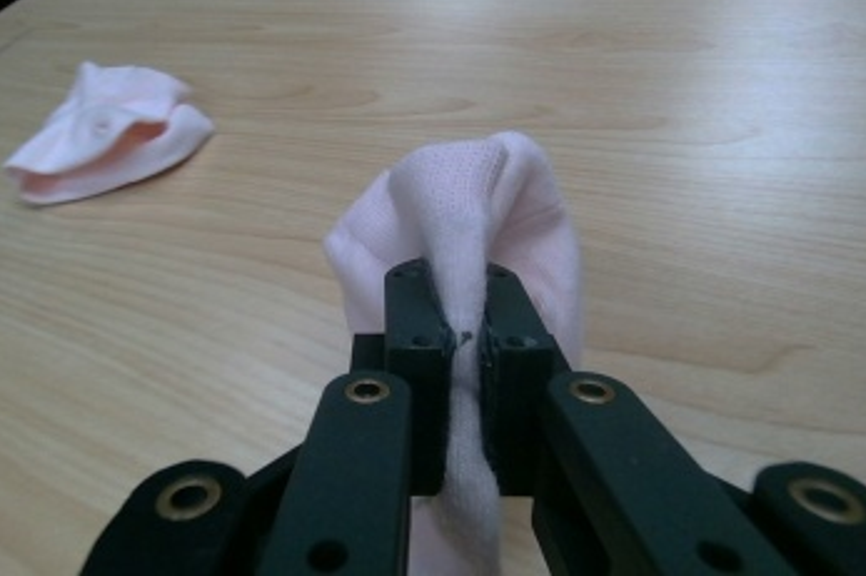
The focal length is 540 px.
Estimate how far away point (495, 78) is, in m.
0.263
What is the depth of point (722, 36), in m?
0.248
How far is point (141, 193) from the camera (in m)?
0.263
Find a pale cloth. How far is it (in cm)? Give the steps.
Location: (123, 130)
Opposite edges: (19, 182), (179, 82)
Size in the image = √((179 − 19)² + (182 − 82)²) = 189 px
Real size ≈ 9.3 cm
Distance = focal length × real size / size in the image = 540 × 9.3 / 189 = 26.6 cm
